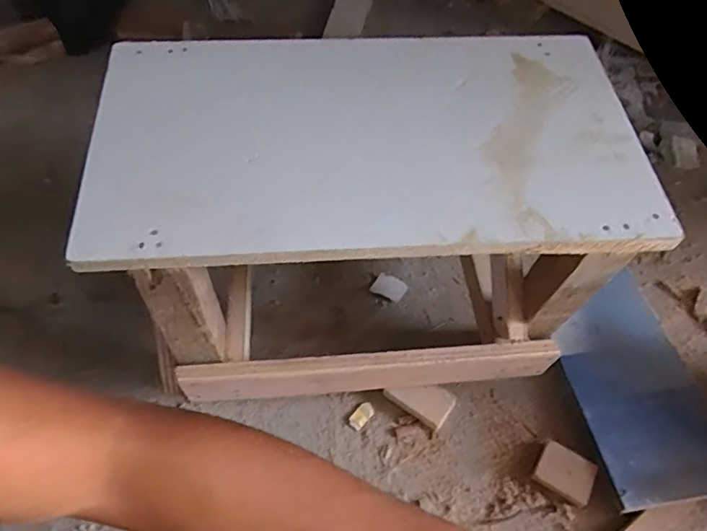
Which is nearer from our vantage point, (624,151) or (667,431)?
(624,151)

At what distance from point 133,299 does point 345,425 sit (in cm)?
28.9

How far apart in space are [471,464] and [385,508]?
0.290 meters

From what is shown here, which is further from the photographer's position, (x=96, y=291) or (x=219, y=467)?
(x=96, y=291)

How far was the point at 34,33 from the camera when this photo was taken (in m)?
0.807

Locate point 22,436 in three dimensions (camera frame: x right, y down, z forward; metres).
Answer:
(-0.137, 0.071, 0.215)

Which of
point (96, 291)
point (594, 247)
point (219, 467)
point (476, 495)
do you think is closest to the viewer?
point (219, 467)

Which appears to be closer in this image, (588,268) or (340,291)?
(588,268)

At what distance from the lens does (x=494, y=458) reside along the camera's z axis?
0.544 m

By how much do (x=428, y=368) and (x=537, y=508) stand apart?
6.98 inches

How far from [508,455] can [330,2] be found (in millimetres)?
929

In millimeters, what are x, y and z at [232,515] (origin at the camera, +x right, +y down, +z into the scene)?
(-61, 125, 260)

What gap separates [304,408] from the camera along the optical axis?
0.561m

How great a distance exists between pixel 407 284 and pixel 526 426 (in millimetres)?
213

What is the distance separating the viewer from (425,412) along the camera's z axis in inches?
21.77

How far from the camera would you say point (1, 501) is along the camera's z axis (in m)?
0.214

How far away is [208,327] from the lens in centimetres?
43.5

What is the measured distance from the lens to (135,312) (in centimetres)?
59.1

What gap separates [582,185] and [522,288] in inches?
5.09

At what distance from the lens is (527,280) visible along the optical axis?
48.3 cm

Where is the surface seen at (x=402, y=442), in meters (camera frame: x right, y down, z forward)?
(0.051, 0.186, 0.546)

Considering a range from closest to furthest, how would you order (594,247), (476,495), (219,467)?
(219,467)
(594,247)
(476,495)

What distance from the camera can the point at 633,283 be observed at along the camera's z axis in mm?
649
